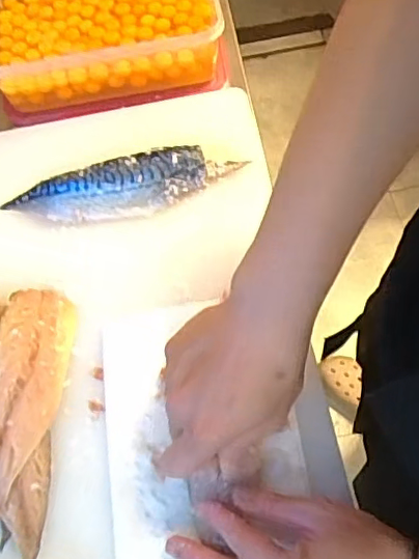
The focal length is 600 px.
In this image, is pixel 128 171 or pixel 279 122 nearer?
pixel 128 171

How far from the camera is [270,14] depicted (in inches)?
76.32

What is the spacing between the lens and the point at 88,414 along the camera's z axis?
1.630ft

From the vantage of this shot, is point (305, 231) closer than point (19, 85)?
Yes

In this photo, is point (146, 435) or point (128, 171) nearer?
point (146, 435)

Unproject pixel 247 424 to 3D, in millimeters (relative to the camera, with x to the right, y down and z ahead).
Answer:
(25, 96, 400)

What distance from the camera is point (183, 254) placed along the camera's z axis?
0.549 metres

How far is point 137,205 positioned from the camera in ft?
1.872

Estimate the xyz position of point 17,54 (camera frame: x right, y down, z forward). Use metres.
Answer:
(-0.206, -0.241, 0.642)

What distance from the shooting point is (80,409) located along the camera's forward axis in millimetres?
497

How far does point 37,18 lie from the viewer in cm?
66.8

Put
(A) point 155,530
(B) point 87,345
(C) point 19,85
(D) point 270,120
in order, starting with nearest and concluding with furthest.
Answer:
(A) point 155,530 < (B) point 87,345 < (C) point 19,85 < (D) point 270,120

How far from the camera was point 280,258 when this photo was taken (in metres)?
0.397

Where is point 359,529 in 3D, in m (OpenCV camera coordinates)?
(0.098, 0.163, 0.397)

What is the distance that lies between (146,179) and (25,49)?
0.738ft

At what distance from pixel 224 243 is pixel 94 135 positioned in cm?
18.5

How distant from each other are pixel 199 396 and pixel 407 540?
0.161m

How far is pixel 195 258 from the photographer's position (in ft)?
1.797

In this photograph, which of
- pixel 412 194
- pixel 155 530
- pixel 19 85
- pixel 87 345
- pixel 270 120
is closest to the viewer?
pixel 412 194

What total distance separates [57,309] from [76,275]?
0.036 metres

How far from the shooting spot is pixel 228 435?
40.1 centimetres

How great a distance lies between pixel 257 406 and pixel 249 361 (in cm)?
3.2

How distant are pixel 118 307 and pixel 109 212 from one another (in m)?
0.098
